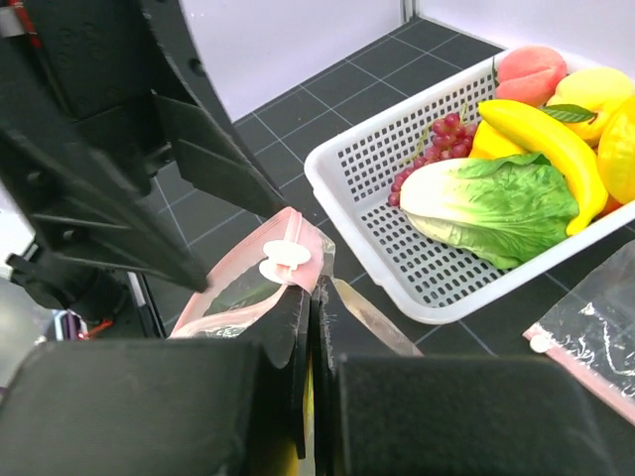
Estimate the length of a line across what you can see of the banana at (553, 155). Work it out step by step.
Real span ≈ 13.6 cm
Edges: (513, 101), (596, 214)
Span in the image = sqrt((596 - 513)^2 + (214 - 101)^2) = 140 px
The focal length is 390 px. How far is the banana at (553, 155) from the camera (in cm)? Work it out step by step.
Distance from the camera = focal length * real span / span in the image = 390 * 13.6 / 140 = 37.9 cm
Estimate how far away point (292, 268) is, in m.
0.126
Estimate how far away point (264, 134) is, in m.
0.683
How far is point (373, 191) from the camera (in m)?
0.517
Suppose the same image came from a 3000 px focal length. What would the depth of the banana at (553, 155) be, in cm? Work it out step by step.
Distance from the camera = focal length * real span / span in the image = 3000 * 13.6 / 140 = 291.4 cm
